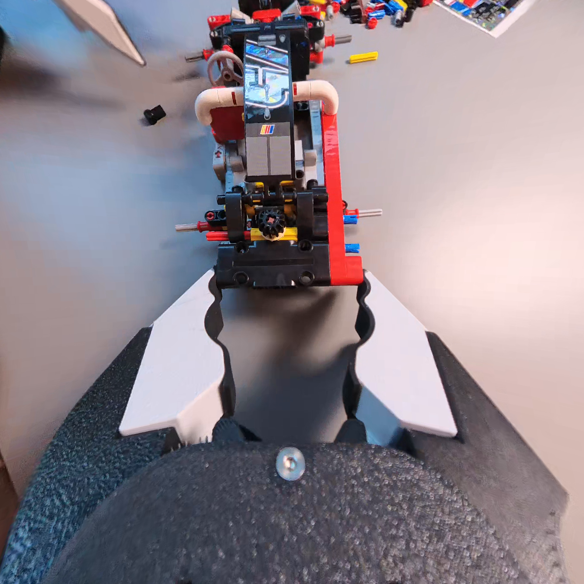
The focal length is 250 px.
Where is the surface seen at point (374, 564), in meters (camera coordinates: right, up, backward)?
(0.013, -0.042, -0.038)

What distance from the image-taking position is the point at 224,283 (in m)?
0.122

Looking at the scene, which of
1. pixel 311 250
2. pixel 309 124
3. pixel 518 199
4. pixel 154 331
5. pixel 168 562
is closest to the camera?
pixel 168 562

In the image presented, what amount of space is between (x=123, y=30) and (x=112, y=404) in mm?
237

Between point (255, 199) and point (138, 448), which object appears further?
point (255, 199)

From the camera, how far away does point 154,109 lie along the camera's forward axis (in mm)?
198

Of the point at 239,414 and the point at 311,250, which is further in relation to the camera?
the point at 239,414

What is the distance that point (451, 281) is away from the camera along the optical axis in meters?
0.163

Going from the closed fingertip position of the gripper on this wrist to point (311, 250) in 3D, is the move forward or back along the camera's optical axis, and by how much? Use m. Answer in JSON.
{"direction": "back", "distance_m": 0.030}

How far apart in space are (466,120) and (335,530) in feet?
0.864

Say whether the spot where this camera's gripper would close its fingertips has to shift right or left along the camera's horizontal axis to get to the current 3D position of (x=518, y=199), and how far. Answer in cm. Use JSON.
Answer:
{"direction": "right", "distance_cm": 16.0}

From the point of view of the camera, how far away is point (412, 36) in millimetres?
213

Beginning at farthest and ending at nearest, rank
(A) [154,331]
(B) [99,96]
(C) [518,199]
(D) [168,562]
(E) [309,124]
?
(B) [99,96] > (C) [518,199] > (E) [309,124] > (A) [154,331] > (D) [168,562]

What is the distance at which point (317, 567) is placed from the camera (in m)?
0.038

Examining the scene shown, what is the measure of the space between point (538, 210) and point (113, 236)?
12.02 inches

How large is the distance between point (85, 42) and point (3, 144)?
122 mm

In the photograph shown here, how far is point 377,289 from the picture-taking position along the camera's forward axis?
0.112 metres

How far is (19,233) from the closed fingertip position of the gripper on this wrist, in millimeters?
211

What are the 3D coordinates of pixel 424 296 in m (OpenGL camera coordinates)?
(0.087, -0.003, -0.162)

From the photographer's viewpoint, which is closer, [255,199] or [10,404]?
[255,199]

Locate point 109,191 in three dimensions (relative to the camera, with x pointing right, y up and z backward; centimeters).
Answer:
(-14.2, 7.8, -19.1)

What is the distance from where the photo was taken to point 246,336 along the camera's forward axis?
0.528 feet

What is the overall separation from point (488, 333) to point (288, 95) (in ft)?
0.582

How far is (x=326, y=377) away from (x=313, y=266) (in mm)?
74

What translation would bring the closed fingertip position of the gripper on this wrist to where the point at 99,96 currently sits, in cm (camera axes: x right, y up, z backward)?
(-16.7, 15.6, -6.0)

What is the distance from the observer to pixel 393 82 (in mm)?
203

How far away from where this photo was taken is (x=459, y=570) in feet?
0.123
